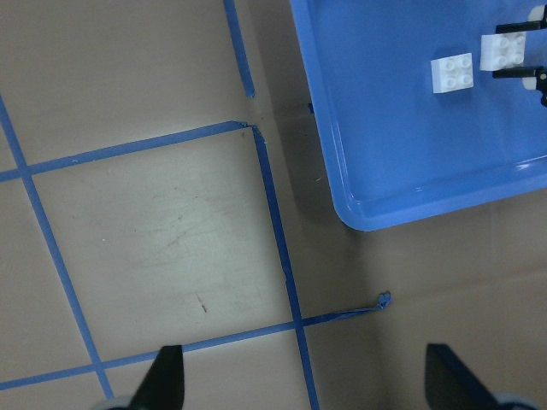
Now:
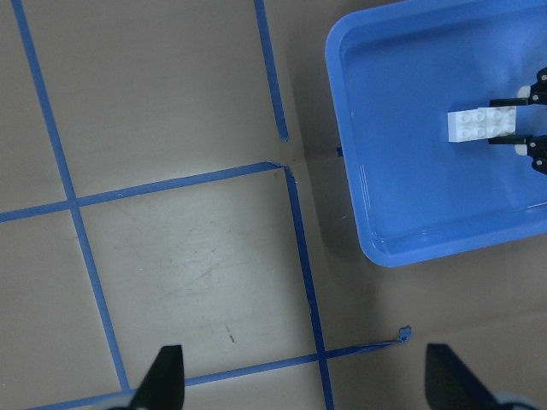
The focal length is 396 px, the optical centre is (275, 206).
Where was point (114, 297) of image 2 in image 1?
[78, 269]
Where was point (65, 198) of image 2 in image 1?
[15, 166]
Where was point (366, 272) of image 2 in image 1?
[343, 237]
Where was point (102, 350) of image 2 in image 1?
[69, 324]
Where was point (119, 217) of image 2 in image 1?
[75, 185]
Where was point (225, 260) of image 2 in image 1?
[192, 228]
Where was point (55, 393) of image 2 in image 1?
[24, 368]
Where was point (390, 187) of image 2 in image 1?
[367, 145]
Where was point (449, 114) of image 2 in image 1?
[432, 63]
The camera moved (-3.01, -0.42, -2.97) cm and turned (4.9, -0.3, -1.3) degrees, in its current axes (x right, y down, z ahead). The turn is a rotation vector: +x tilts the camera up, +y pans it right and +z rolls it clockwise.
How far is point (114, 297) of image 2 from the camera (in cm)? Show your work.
Match in image 1: (78, 269)
Lens distortion: small
With the camera's turn undone = (78, 269) rotated by (-4.9, 0.3, 1.3) degrees = (75, 300)
Parallax in x = 75 − 114 = -39 px
Pixels from centre = 75 − 275 = -200 px
Depth = (focal length × move right − pixels from centre × move ahead) ÷ parallax = (396 × (-3.01) − (-200) × (-2.97)) ÷ (-39) = (-1191.96 − 594) ÷ (-39) = -1785.96 ÷ (-39) = 45.8 cm
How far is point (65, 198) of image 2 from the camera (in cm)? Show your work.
Match in image 1: (15, 166)
Lens distortion: small
With the camera's turn undone = (15, 166) rotated by (-4.9, 0.3, 1.3) degrees = (20, 194)
Parallax in x = 20 − 65 = -45 px
Pixels from centre = 20 − 275 = -255 px
Depth = (focal length × move right − pixels from centre × move ahead) ÷ parallax = (396 × (-3.01) − (-255) × (-2.97)) ÷ (-45) = (-1191.96 − 757.35) ÷ (-45) = -1949.31 ÷ (-45) = 43.3 cm
